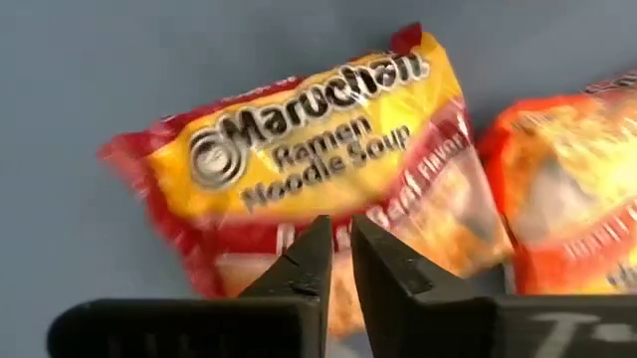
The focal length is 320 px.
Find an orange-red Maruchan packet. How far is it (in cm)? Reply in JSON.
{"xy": [339, 143], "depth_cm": 11.6}
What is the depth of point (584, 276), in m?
0.12
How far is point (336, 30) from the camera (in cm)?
15.0
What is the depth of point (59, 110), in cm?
15.3
